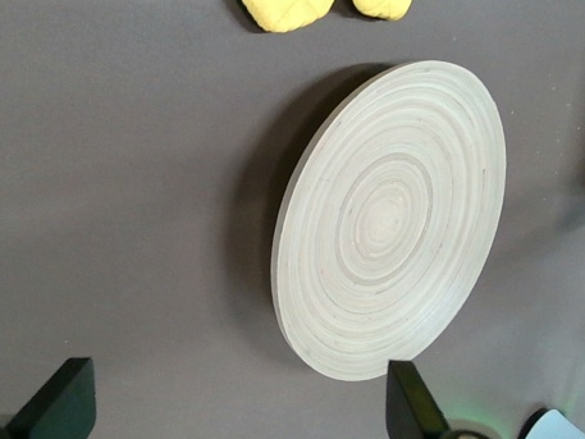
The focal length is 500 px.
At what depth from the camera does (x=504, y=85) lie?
556 mm

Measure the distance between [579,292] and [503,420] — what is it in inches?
10.03

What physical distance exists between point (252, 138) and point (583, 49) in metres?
0.506

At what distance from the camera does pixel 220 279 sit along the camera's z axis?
0.396m

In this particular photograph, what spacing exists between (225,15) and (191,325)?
23.4 centimetres

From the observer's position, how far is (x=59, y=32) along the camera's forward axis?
272 millimetres

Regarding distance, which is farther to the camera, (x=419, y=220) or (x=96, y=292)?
(x=419, y=220)

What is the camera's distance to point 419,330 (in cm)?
52.5

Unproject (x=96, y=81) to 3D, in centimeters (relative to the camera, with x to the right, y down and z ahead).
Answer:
(-11.9, -8.4, 29.3)

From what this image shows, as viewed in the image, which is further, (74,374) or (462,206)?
(462,206)

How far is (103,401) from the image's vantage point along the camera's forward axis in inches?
14.35

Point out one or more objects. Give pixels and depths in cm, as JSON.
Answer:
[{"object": "plate", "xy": [389, 222], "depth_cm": 47.5}]

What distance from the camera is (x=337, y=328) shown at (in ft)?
1.496

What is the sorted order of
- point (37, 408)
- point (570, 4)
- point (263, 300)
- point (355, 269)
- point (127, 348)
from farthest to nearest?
point (570, 4), point (355, 269), point (263, 300), point (127, 348), point (37, 408)

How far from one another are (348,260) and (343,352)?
0.085 meters

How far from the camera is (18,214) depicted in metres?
0.289

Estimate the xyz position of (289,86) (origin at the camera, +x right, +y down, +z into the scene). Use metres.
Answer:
(-0.002, -0.103, 0.381)

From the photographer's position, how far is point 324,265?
43.0 centimetres
